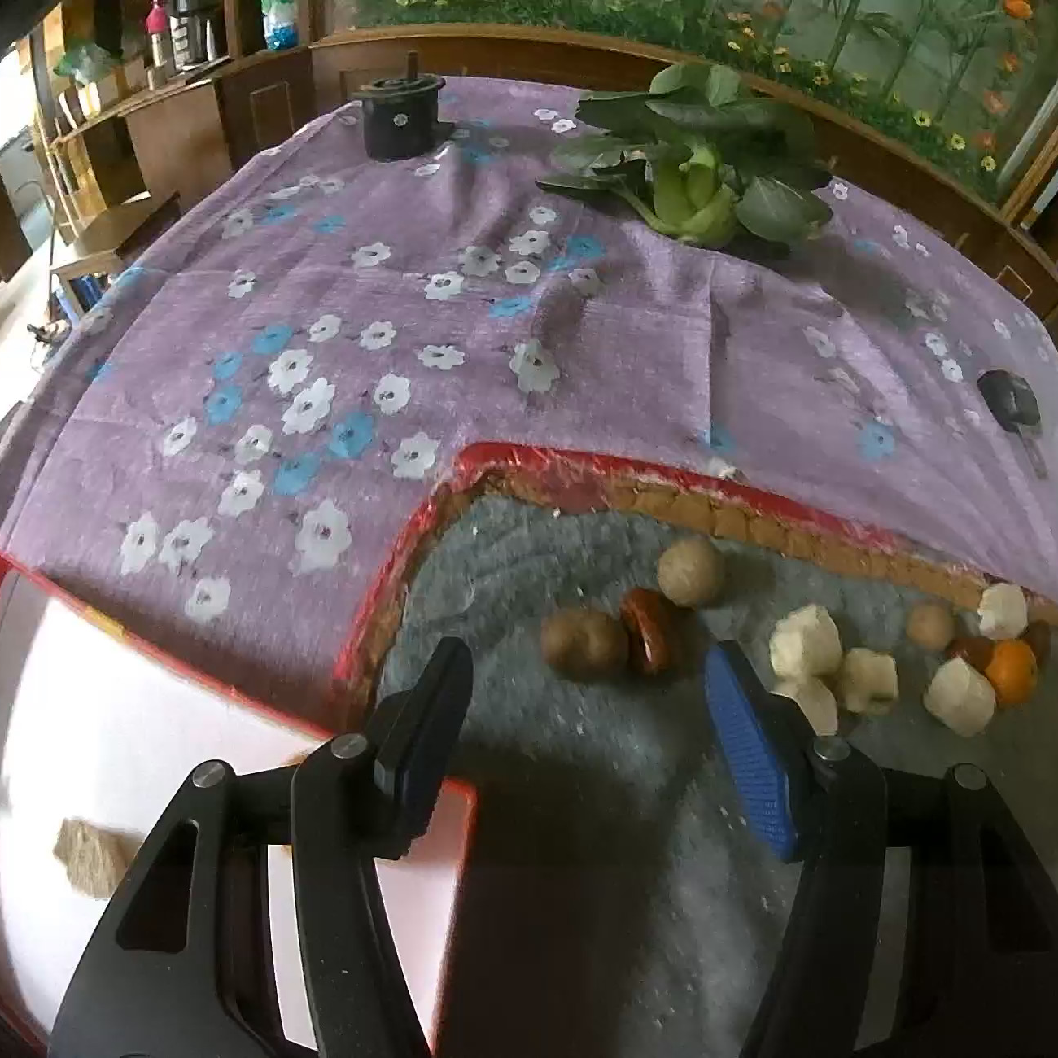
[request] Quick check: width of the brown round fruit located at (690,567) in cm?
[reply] I'd estimate 2.1 cm.
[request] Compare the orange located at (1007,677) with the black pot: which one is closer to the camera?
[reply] The orange is in front.
